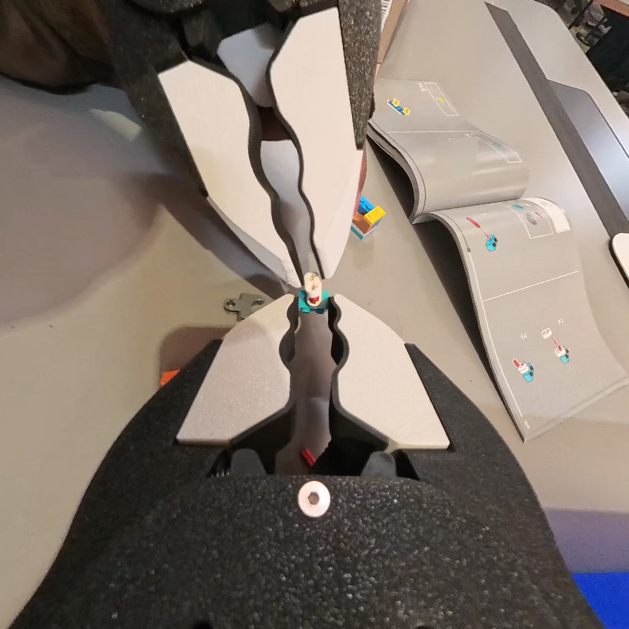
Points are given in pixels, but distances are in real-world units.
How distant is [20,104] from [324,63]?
21.9cm

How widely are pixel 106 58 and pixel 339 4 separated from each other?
163 mm

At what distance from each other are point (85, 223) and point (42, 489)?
0.138m

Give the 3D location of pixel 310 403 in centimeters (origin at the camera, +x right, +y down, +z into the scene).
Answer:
(-0.3, 5.1, 15.2)

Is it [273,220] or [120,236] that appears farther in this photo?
[120,236]

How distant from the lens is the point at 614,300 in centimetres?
24.9

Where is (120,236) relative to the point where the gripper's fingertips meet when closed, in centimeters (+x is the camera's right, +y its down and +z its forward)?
(-11.7, -3.9, 1.4)

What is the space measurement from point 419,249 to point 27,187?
0.858 ft

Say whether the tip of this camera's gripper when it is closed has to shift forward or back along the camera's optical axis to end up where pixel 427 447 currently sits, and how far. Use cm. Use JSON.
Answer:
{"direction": "back", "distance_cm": 8.1}

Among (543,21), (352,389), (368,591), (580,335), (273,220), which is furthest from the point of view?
(543,21)

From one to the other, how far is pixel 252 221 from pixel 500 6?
26.97 inches

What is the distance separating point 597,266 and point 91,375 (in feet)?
1.375

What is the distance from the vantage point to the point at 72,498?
11.4 cm

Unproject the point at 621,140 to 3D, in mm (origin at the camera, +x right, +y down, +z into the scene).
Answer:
(442, -250, 380)

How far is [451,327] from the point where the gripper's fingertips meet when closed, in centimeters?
11.5

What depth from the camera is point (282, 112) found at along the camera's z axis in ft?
0.317

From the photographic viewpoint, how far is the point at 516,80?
1.198ft

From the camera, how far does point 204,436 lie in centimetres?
6.4

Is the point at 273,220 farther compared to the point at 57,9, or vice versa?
the point at 57,9

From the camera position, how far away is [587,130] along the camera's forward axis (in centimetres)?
36.5

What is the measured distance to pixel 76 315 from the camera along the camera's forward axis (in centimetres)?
13.9

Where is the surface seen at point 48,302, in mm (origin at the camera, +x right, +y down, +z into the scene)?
(-138, -6, 138)

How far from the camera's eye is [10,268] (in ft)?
0.455

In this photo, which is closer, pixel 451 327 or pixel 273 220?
pixel 273 220

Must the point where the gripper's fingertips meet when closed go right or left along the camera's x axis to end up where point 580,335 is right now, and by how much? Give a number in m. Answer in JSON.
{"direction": "right", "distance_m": 0.218}

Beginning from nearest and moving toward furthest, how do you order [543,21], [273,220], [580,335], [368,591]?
[368,591], [273,220], [580,335], [543,21]

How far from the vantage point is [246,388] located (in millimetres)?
76
